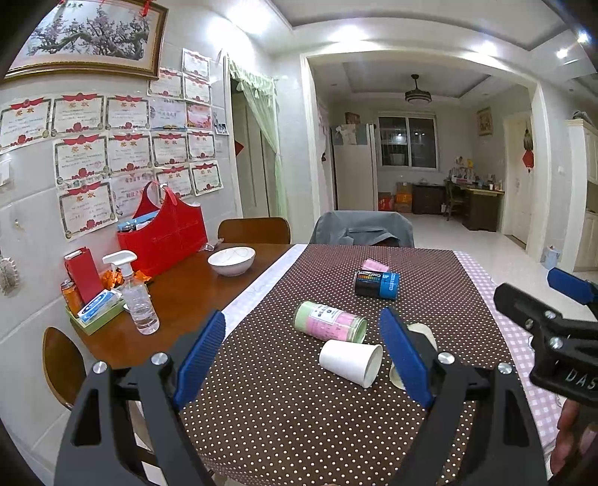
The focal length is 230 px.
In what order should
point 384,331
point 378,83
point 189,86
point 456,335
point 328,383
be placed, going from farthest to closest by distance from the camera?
point 378,83 → point 189,86 → point 456,335 → point 328,383 → point 384,331

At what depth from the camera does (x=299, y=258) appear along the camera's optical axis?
84.4cm

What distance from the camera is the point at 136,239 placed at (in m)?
0.72

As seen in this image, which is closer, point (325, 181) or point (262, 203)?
point (262, 203)

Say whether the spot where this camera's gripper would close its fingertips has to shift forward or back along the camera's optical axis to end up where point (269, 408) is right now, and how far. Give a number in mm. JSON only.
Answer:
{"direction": "forward", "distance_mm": 160}

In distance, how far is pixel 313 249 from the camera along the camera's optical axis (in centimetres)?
91.6

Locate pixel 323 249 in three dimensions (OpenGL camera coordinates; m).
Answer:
(0.092, 0.005, -0.916)

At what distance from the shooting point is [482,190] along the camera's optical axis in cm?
285.2

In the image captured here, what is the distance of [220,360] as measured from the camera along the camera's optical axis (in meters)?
0.39

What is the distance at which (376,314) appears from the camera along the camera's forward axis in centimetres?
49.7

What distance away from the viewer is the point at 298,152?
7.852ft

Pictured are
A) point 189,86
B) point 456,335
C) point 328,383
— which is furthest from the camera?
point 189,86

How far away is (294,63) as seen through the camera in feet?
6.66

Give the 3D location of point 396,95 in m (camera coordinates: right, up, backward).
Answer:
(2.051, 3.297, -3.766)

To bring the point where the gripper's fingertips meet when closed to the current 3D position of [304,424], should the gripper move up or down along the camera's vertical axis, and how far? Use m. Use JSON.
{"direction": "down", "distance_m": 0.214}

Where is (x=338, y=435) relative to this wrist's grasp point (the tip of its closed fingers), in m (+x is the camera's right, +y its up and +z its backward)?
(0.053, -0.219, -0.106)

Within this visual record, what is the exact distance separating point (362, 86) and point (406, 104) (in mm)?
1204

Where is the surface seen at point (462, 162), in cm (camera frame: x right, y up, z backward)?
(367.3, 198.3, -398.0)

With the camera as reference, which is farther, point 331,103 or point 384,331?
point 331,103

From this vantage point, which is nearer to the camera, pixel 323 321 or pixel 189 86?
pixel 323 321

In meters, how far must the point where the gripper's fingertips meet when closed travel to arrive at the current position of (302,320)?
0.32

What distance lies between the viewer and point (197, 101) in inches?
44.96

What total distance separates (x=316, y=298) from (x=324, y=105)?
3593mm

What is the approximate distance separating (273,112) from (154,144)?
166.1 cm

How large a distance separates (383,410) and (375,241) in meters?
0.89

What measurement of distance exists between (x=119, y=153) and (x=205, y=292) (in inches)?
30.11

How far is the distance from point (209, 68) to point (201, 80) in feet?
0.51
